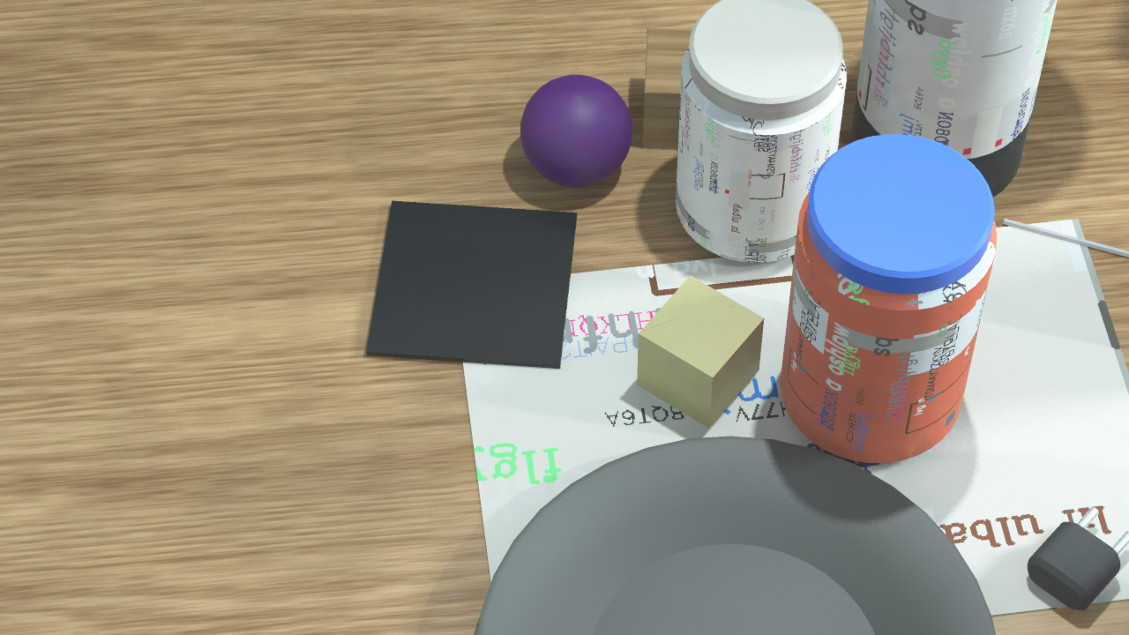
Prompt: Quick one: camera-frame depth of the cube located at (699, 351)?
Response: 1110 mm.

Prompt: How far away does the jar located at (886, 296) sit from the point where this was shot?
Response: That's 1019 mm.

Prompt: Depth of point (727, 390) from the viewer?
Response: Estimated at 1128 mm.

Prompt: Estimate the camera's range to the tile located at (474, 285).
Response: Its depth is about 1182 mm.

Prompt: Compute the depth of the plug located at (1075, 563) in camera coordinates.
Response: It's 1066 mm away.

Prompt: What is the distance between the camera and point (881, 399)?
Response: 1073 mm, roughly.

